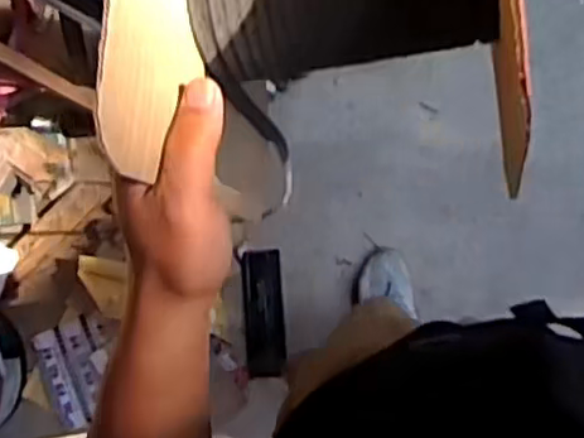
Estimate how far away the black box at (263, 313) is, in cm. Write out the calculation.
Opposite edges: (259, 249), (267, 377)
Real span ~ 26.6 cm
Span in pixels = sqrt((267 - 259)**2 + (377 - 249)**2) = 128 px
Focal length ~ 780 px
Distance = focal length * real span / span in pixels = 780 * 26.6 / 128 = 162.1 cm
